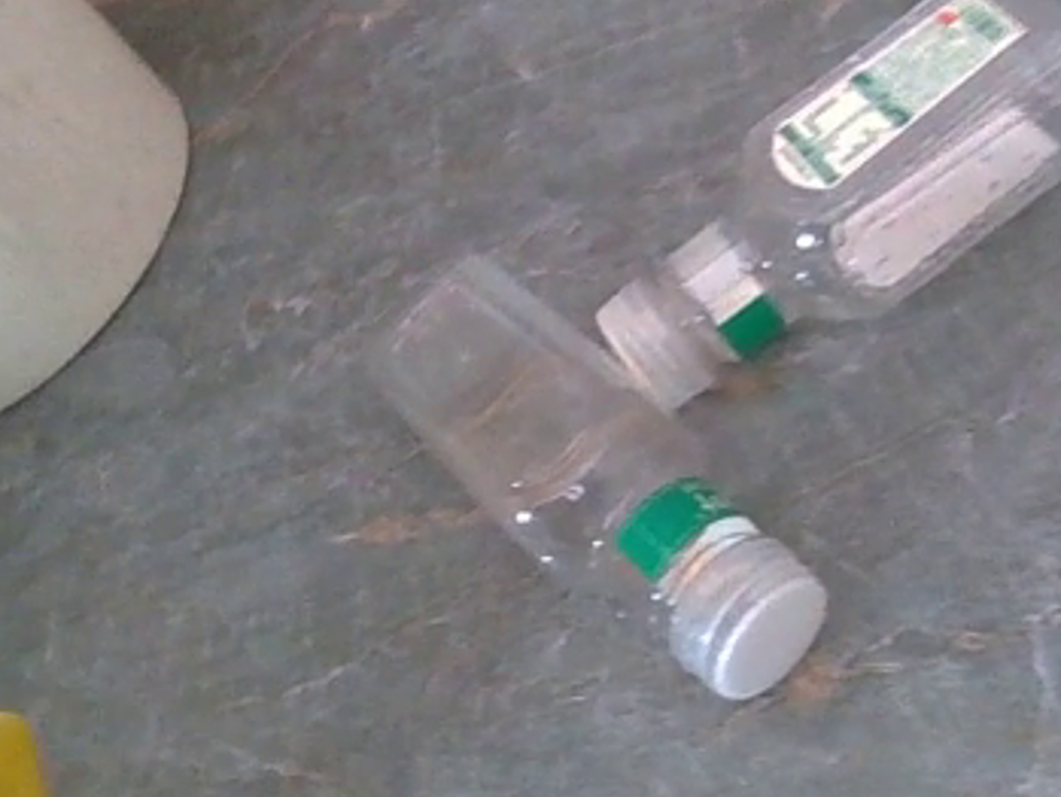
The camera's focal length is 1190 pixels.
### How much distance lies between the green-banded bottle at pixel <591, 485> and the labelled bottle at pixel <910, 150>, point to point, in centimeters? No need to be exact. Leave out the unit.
13

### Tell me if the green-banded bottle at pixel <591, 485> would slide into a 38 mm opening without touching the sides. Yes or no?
no

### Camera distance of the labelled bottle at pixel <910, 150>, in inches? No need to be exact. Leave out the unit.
13

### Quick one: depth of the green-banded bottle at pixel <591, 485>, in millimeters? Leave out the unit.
328

